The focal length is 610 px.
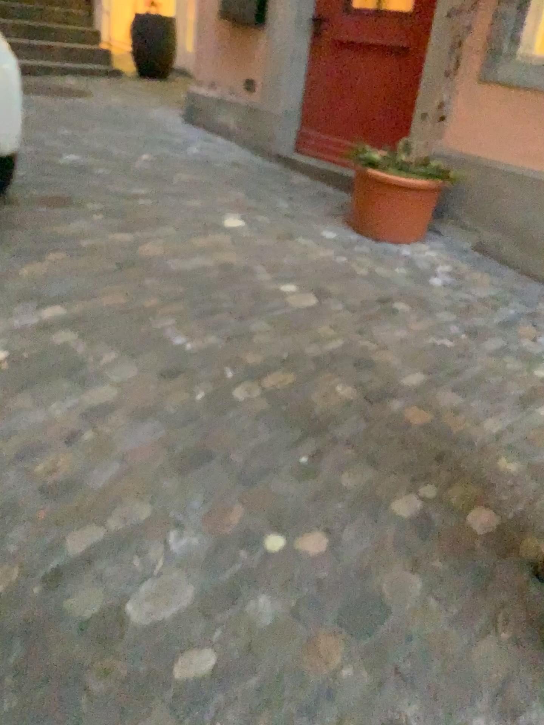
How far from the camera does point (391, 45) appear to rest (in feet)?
12.3

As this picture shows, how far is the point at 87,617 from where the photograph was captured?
1223mm

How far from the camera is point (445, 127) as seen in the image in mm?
3381

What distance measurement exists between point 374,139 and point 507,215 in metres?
1.17

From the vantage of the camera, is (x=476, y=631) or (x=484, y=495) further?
(x=484, y=495)

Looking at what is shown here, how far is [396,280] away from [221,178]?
158cm

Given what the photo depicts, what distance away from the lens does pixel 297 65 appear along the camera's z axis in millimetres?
4227

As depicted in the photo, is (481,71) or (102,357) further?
(481,71)

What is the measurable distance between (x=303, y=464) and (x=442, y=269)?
1.83 metres

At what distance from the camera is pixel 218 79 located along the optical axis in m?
4.68

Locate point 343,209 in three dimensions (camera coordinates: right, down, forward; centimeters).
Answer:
(44, -88, 371)

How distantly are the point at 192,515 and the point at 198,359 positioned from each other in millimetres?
703

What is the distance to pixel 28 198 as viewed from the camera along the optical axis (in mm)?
3098

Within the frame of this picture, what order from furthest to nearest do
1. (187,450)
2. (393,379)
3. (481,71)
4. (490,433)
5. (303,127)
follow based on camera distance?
(303,127) > (481,71) > (393,379) > (490,433) > (187,450)

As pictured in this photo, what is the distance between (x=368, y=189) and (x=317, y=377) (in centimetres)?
155

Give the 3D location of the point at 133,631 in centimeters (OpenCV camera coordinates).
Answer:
(-27, 55, 121)

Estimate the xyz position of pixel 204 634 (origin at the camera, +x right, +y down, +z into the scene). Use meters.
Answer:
(-0.14, 0.57, 1.23)

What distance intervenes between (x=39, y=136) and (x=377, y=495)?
11.8 feet

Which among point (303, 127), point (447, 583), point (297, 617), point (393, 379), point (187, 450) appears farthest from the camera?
point (303, 127)

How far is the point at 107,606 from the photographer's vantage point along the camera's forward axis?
125 centimetres

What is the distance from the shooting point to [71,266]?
253 cm

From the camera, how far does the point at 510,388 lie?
225 centimetres

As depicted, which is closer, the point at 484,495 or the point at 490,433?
the point at 484,495
